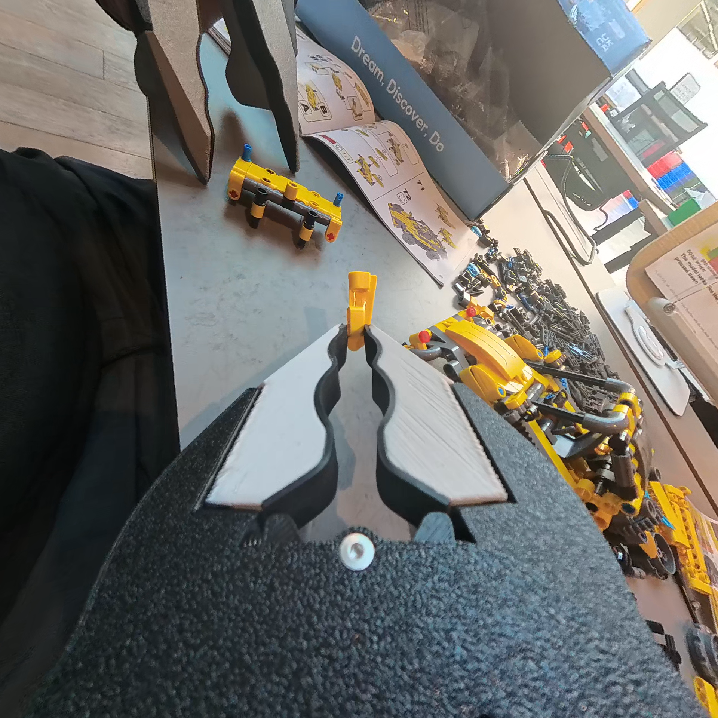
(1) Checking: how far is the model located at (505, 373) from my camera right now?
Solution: About 183 millimeters from the camera.
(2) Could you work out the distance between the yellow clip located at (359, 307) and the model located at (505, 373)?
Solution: About 101 millimeters, straight-line.
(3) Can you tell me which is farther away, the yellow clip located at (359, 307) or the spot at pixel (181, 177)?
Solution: The spot at pixel (181, 177) is the more distant one.
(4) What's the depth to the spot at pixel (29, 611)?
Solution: 140 millimeters, roughly.
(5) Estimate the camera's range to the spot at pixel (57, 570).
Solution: Its depth is about 148 millimeters.
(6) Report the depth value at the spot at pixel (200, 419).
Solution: Approximately 137 millimeters.
